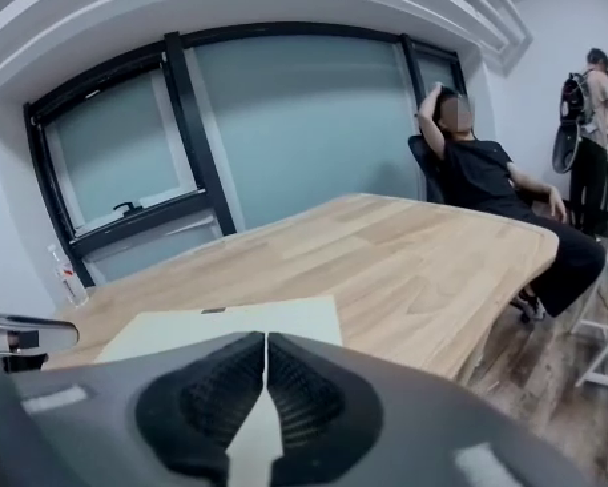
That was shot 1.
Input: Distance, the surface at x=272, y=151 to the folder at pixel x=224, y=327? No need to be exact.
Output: 107 centimeters.
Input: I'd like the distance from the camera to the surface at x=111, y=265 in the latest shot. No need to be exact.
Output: 84 centimeters.
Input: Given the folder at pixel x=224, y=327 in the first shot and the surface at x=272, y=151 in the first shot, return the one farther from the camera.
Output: The surface at x=272, y=151 in the first shot.
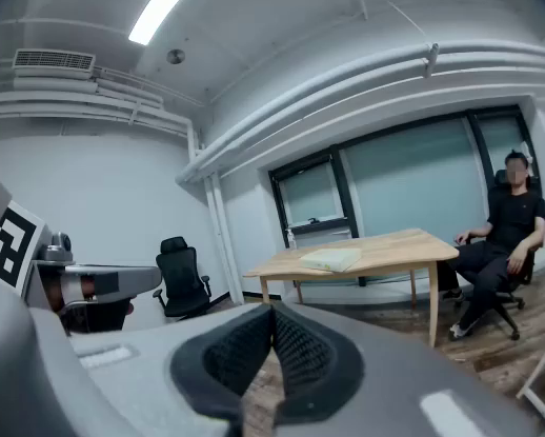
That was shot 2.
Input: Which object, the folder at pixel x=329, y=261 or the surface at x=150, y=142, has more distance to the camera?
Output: The surface at x=150, y=142.
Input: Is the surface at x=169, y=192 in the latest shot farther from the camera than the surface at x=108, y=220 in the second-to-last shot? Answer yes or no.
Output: Yes.
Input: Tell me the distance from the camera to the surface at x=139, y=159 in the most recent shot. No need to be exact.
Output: 173 centimeters.
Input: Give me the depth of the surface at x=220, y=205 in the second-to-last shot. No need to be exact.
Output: 94 centimeters.
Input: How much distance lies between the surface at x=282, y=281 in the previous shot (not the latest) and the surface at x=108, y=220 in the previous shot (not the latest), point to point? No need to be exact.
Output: 110 centimeters.
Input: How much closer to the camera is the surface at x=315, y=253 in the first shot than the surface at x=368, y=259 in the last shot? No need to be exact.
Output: 37 centimeters.
